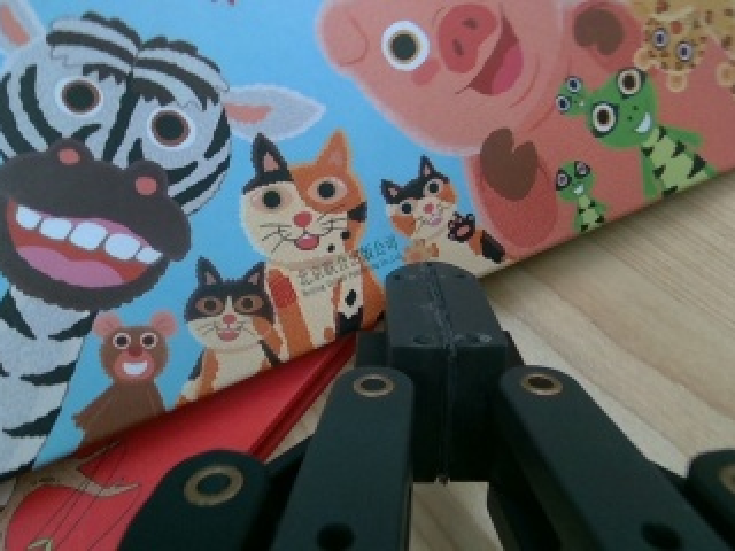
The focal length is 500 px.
Input: What's the distance to the spot at (508, 391) from the camera position in cm? Answer in a sentence.
Output: I'd say 6.6 cm.
Input: depth check: the spot at (552, 189) vs the spot at (511, 487), which is farther
Answer in a sentence.
Output: The spot at (552, 189) is deeper.
Input: Any idea how far the spot at (508, 391) is from the spot at (207, 276) in cm? Answer in a sentence.
Output: It's about 6.8 cm.
Input: How far does the camera sit from the spot at (207, 276) in cm? Tell me briefly.
Output: Depth: 10.6 cm.
Input: Give me the range from the camera to the spot at (692, 269). Use cm. Tell me briefly.
Output: Around 12.0 cm.
Input: What's the camera's distance to the spot at (40, 216) in cm? Tell me briefly.
Output: Somewhere near 9.8 cm.
Input: Find the depth of the spot at (127, 260). Use cm. Tell me briefly.
Output: Approximately 10.2 cm.
Input: Report the point-to-point distance between the spot at (692, 269) and the spot at (552, 189). Use cm. Tell me briefly.
Output: 4.0 cm or so.
